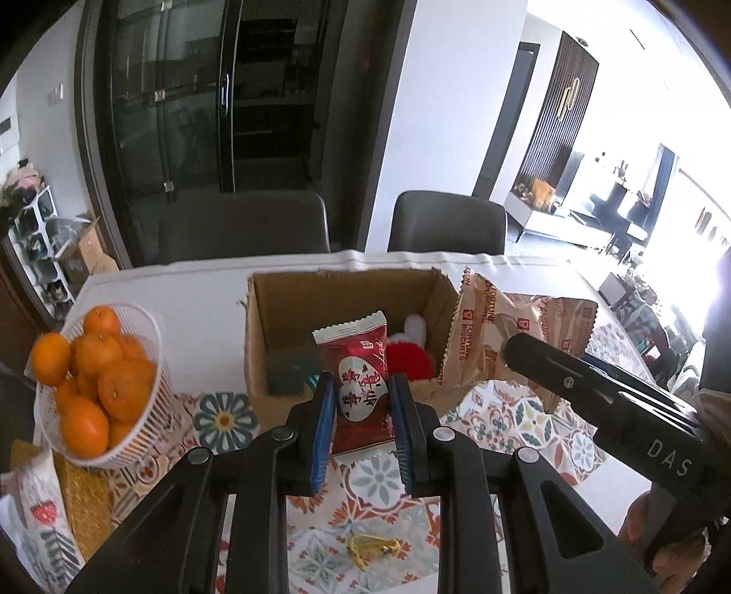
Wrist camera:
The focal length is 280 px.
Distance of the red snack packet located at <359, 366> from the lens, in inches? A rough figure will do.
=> 4 inches
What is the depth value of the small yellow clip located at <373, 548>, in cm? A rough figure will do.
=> 22 centimetres
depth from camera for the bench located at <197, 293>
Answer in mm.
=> 452 millimetres
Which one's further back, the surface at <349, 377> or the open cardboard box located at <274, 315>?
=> the open cardboard box located at <274, 315>
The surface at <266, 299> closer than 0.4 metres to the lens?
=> yes
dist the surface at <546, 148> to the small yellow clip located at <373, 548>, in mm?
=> 3156 millimetres
